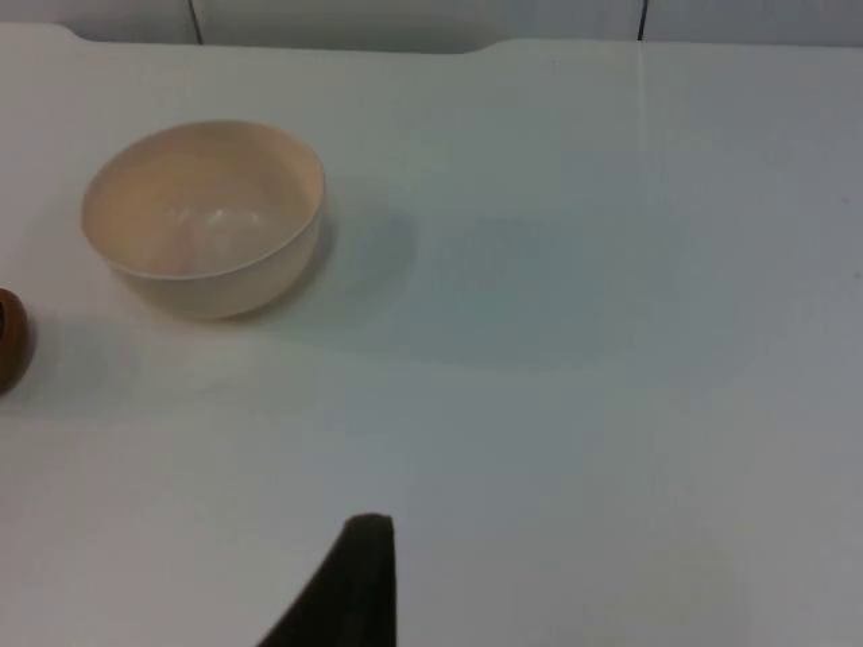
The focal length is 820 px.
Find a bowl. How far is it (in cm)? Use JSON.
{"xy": [202, 212], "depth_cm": 56.7}
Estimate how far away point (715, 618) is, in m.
0.389
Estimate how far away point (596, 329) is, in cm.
50.7
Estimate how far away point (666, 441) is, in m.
0.453
